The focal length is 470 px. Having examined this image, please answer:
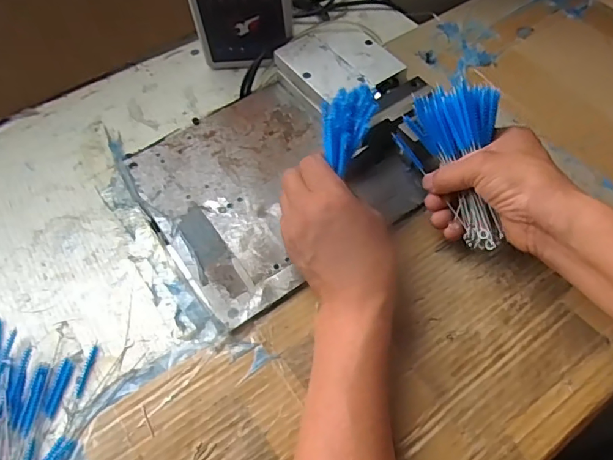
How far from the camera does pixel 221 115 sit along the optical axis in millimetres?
529

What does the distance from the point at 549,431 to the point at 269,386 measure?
0.211 m

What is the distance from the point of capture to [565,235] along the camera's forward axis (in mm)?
327

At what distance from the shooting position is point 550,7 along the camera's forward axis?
616 mm

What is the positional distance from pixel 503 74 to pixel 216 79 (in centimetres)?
33.8

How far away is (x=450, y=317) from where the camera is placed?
39.5 centimetres

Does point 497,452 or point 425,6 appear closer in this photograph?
point 497,452

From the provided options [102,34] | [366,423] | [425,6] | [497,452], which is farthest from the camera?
[425,6]

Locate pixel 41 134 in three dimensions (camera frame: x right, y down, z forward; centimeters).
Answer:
(-30.1, -10.8, 53.9)

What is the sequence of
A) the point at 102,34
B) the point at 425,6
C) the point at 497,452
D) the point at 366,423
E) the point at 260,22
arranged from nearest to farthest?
the point at 366,423
the point at 497,452
the point at 260,22
the point at 102,34
the point at 425,6

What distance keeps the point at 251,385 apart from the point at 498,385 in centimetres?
19.3

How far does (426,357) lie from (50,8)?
56.2 centimetres

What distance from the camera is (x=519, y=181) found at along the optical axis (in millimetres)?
342

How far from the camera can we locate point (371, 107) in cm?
38.6

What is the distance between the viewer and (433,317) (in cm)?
39.6

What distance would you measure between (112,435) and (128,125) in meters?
0.337

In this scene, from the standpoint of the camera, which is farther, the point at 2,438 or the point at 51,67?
the point at 51,67

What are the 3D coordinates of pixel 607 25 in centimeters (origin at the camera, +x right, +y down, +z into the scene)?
(37.8, -25.7, 59.5)

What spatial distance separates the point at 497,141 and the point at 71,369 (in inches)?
15.41

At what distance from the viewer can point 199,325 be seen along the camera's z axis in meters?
0.407

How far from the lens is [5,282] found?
0.440 meters

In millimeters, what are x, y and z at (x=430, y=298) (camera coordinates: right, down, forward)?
(106, 59, 405)
